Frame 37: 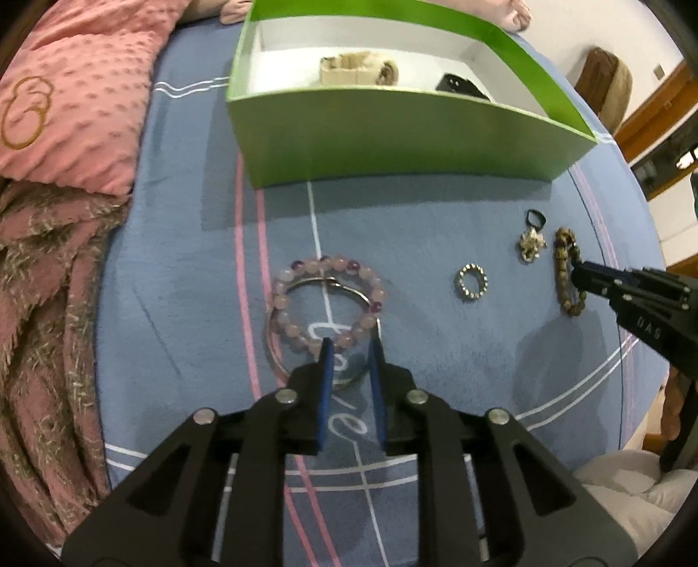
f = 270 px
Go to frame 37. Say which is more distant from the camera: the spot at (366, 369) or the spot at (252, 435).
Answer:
the spot at (366, 369)
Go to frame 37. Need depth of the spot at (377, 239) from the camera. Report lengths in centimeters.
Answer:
15.7 cm
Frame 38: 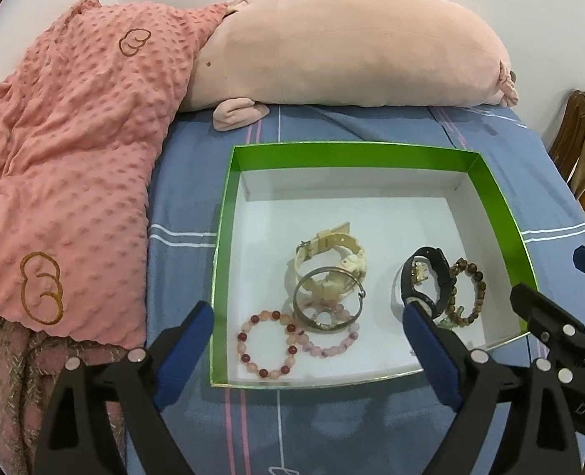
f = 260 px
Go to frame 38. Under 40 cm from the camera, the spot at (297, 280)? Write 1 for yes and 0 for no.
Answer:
1
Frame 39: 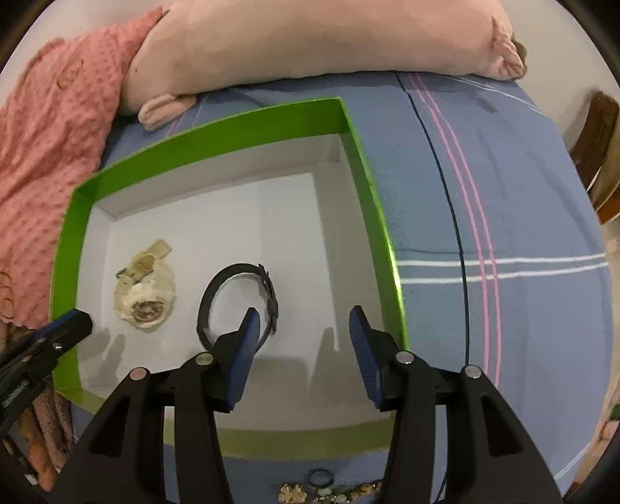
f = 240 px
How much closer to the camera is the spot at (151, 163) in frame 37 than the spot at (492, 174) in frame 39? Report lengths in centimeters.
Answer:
4.0 cm
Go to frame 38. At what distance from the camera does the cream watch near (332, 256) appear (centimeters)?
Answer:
25.1 cm
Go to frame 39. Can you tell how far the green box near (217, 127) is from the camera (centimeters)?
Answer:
14.8 cm
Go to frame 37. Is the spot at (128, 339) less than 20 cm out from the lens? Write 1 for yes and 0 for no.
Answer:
1
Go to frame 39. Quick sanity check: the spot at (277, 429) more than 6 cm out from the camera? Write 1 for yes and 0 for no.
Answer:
1
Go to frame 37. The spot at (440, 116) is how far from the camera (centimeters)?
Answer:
11.7 cm
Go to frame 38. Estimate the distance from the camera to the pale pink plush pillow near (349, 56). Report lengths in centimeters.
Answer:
28.8 cm
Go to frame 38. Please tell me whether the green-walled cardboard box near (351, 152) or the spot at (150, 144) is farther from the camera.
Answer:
the spot at (150, 144)
